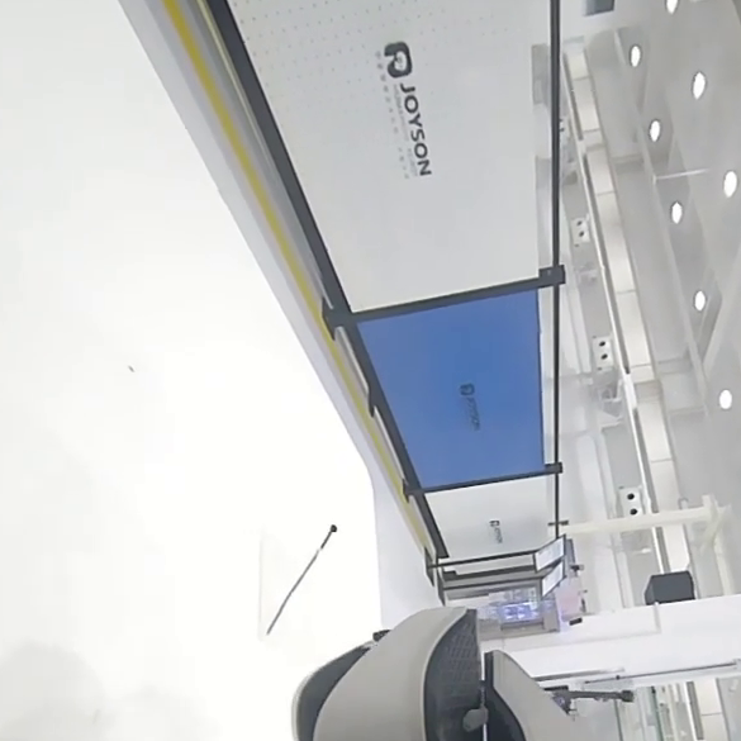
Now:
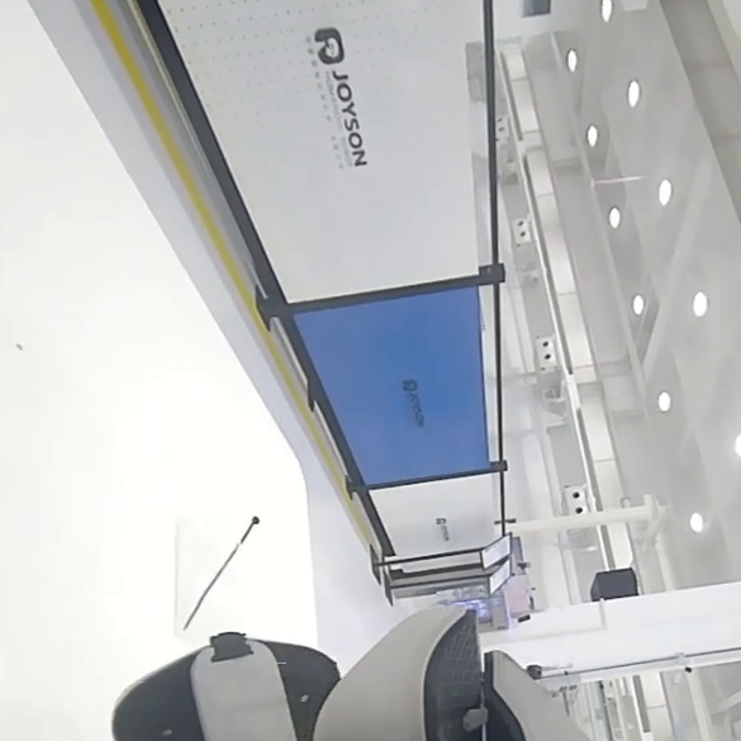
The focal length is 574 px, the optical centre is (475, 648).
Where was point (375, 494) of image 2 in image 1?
[431, 497]
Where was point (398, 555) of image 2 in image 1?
[451, 557]
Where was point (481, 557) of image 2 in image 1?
[534, 560]
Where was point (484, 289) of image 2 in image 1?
[543, 291]
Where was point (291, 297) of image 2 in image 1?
[356, 306]
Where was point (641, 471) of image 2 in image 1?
[700, 471]
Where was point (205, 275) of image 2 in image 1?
[275, 288]
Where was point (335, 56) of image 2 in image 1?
[403, 69]
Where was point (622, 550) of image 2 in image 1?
[678, 552]
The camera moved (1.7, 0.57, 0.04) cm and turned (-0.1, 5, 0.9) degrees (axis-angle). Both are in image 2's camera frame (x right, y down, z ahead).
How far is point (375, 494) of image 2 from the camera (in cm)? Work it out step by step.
Same point in image 1: (431, 497)
Lens distortion: small
Without the rotation = (431, 497) rotated by (0.1, -5, -0.9) degrees = (378, 495)
Shift in x = 378 - 375 = 3 px, too small to triangulate
Estimated depth ~ 365.2 cm
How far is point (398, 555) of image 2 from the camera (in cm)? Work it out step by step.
Same point in image 1: (451, 557)
Lens distortion: small
Without the rotation = (451, 557) rotated by (0.1, -5, -0.9) degrees = (399, 556)
Shift in x = 399 - 398 = 1 px, too small to triangulate
Estimated depth ~ 438.5 cm
